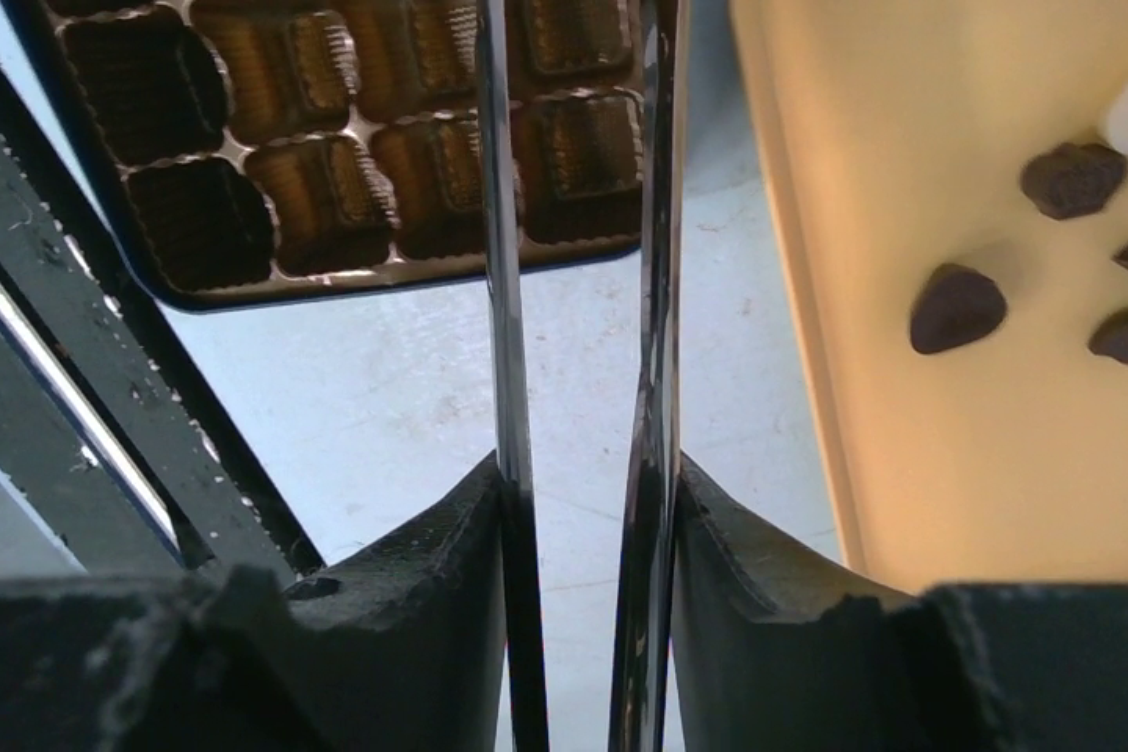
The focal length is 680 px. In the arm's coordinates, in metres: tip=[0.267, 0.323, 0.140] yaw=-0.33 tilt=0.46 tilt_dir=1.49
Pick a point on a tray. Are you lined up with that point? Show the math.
Tray: pixel (1033, 461)
Spot straight below the gripper: (628, 280)
Offset right in the image: about 0.172 m
Offset up in the image: about -0.076 m
Image right, in the arm's axes = (cos(yaw), sin(yaw)) = (cos(-0.33), sin(-0.33)) = (0.946, -0.324)
Image up, in the arm's axes = (-sin(yaw), cos(yaw)) = (0.324, 0.946)
Move = offset right * image right + offset up * image up = 0.172 * (0.946, -0.324) + (-0.076) * (0.324, 0.946) = (0.138, -0.128) m
Goal = tip + move = (0.267, 0.323) + (0.138, -0.128) = (0.405, 0.195) m
Distance to move = sqrt(0.138^2 + (-0.128)^2) = 0.188 m
Lined up (within 0.02 m)? 0.188 >= 0.02, so no
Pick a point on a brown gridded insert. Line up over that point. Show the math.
Brown gridded insert: pixel (281, 108)
Spot straight below the gripper: (628, 280)
Offset right in the image: about -0.115 m
Offset up in the image: about 0.066 m
Image right, in the arm's axes = (cos(yaw), sin(yaw)) = (cos(-0.33), sin(-0.33)) = (0.946, -0.324)
Image up, in the arm's axes = (-sin(yaw), cos(yaw)) = (0.324, 0.946)
Move = offset right * image right + offset up * image up = -0.115 * (0.946, -0.324) + 0.066 * (0.324, 0.946) = (-0.087, 0.100) m
Goal = tip + move = (0.267, 0.323) + (-0.087, 0.100) = (0.180, 0.423) m
Distance to move = sqrt((-0.087)^2 + 0.100^2) = 0.133 m
Already lined up (within 0.02 m)? 0.133 >= 0.02, so no
